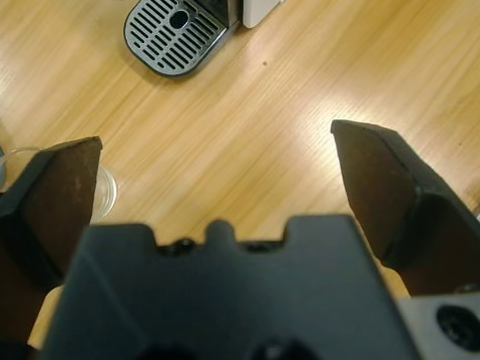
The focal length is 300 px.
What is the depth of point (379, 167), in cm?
9.1
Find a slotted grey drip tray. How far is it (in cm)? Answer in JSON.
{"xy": [171, 33], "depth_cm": 28.1}
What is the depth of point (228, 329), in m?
0.042
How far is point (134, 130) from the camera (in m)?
0.302
